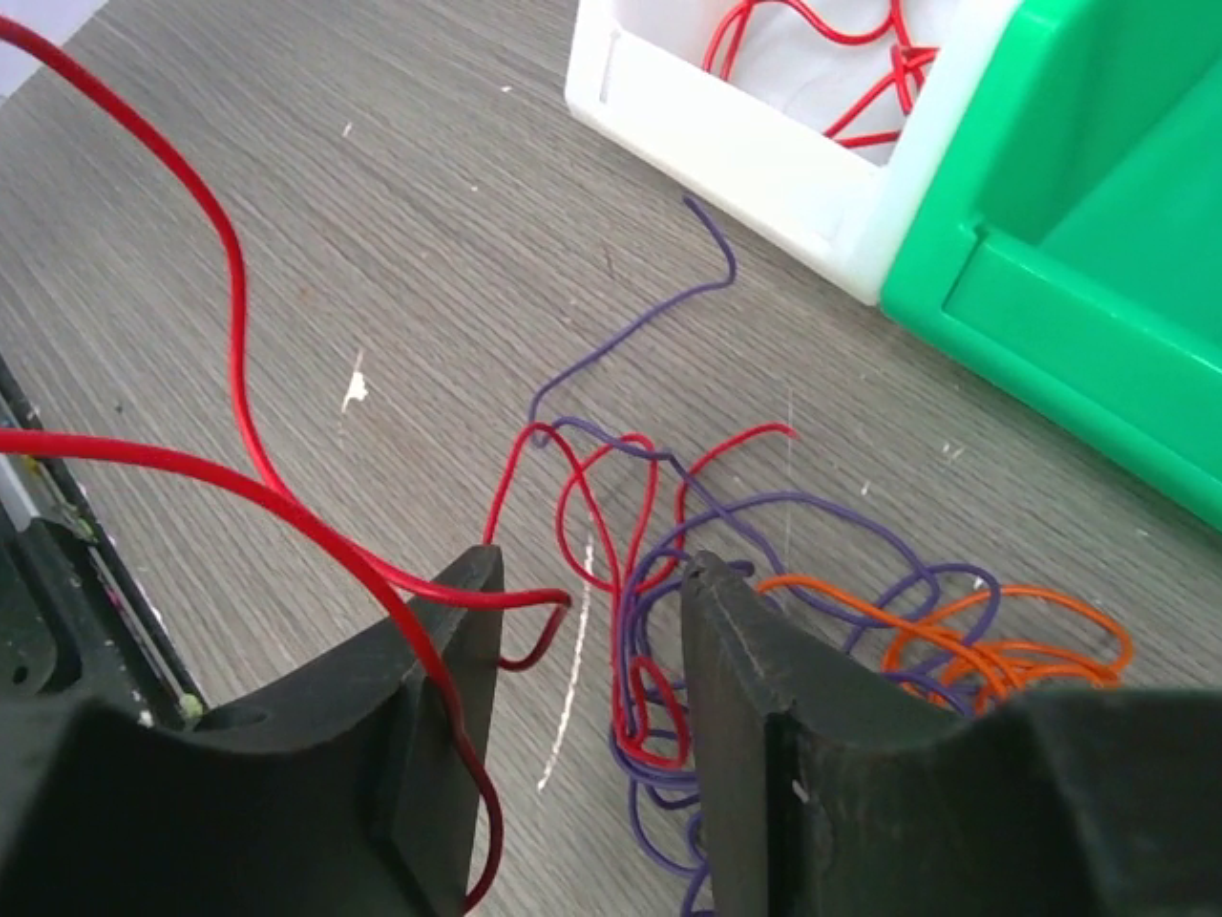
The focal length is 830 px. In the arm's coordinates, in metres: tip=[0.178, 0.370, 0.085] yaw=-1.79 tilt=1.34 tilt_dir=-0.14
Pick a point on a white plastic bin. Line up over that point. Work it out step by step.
White plastic bin: at (823, 199)
Going straight down, the gripper lands at: (679, 655)
Gap right in the image ~ 0.050 m
Gap up in the image ~ 0.096 m
Image right, in the arm's axes = (cos(yaw), sin(yaw)) = (cos(-1.79), sin(-1.79)) = (-0.217, -0.976)
Image up, in the arm's axes = (-sin(yaw), cos(yaw)) = (0.976, -0.217)
Move = gap right * image right + gap up * image up = 0.050 * (-0.217, -0.976) + 0.096 * (0.976, -0.217) = (0.083, -0.070) m
Target = tip + move = (0.178, 0.370) + (0.083, -0.070) = (0.261, 0.300) m
Length of the move = sqrt(0.083**2 + (-0.070)**2) = 0.109 m
Lined up before the move (within 0.02 m)? 0.109 >= 0.02, so no
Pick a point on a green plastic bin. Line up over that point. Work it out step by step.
Green plastic bin: at (1161, 262)
Going straight down, the gripper lands at: (679, 655)
Gap right in the image ~ 0.128 m
Gap up in the image ~ 0.086 m
Image right, in the arm's axes = (cos(yaw), sin(yaw)) = (cos(-1.79), sin(-1.79)) = (-0.217, -0.976)
Image up, in the arm's axes = (-sin(yaw), cos(yaw)) = (0.976, -0.217)
Move = gap right * image right + gap up * image up = 0.128 * (-0.217, -0.976) + 0.086 * (0.976, -0.217) = (0.056, -0.144) m
Target = tip + move = (0.178, 0.370) + (0.056, -0.144) = (0.234, 0.226) m
Length of the move = sqrt(0.056**2 + (-0.144)**2) = 0.155 m
Lined up before the move (within 0.02 m)? 0.155 >= 0.02, so no
